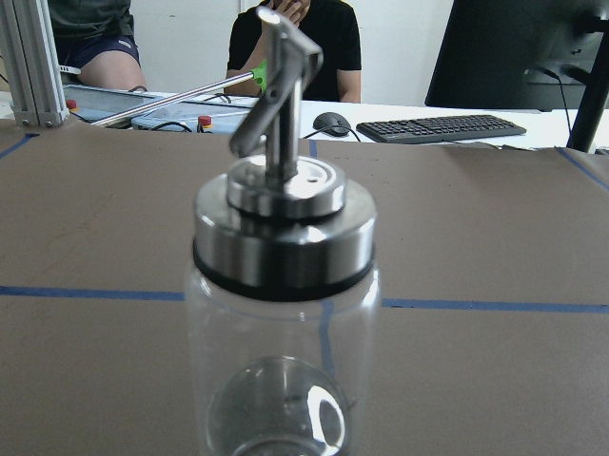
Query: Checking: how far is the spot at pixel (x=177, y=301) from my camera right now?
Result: 0.334 meters.
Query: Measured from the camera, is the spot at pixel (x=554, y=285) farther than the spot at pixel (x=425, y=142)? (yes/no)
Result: No.
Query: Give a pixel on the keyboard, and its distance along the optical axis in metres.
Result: (x=442, y=126), 1.115 meters
